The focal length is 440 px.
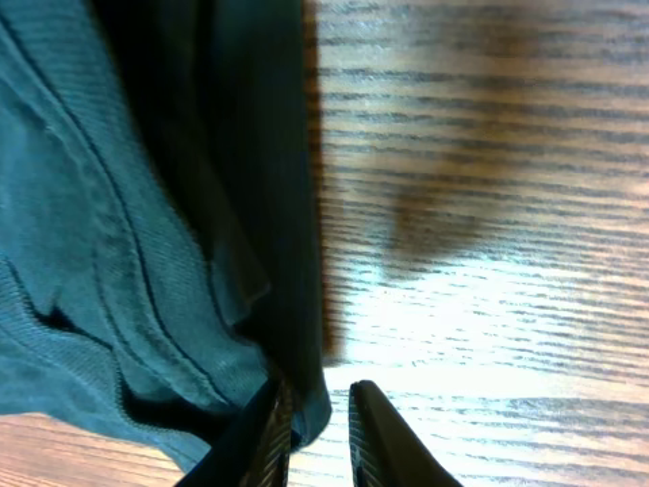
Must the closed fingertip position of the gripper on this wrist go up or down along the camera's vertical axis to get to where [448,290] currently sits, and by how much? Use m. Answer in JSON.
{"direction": "up", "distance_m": 0.023}

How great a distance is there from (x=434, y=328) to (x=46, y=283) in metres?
0.12

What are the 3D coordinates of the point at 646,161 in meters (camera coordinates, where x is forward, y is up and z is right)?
(0.086, 0.016, 0.063)

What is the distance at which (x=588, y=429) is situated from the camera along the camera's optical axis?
4.70 inches

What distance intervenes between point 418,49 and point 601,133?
3.9 centimetres

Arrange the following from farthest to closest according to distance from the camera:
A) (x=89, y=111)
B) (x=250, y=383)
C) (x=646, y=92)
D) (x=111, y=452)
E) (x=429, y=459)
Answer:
1. (x=111, y=452)
2. (x=250, y=383)
3. (x=89, y=111)
4. (x=646, y=92)
5. (x=429, y=459)

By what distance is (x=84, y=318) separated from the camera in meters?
0.14

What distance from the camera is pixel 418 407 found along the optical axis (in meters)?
0.13

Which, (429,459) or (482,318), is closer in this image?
(429,459)

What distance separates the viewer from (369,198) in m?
0.10

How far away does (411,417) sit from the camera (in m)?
0.13

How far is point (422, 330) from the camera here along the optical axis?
0.12 metres

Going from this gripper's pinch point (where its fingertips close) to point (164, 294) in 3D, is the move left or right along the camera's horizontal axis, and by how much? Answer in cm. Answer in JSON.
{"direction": "left", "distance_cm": 4.3}

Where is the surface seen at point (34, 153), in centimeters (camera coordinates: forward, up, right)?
(11.4, 2.4, -7.7)

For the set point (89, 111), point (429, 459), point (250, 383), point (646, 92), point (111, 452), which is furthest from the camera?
point (111, 452)

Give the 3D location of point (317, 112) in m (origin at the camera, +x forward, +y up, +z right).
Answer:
(0.097, 0.029, -0.002)

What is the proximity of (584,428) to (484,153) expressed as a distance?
0.272 ft

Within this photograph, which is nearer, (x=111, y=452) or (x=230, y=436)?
(x=230, y=436)

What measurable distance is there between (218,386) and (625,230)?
0.12 meters

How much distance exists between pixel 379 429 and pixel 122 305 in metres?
0.09

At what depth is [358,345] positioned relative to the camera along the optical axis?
0.13m

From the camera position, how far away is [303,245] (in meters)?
0.11

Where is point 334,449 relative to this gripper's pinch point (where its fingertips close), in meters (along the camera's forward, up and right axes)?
(0.056, -0.037, 0.005)

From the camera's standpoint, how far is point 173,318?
125 mm

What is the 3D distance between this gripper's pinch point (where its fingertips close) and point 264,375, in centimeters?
3.5

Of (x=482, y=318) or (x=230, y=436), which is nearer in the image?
(x=230, y=436)

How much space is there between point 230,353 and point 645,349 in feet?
0.35
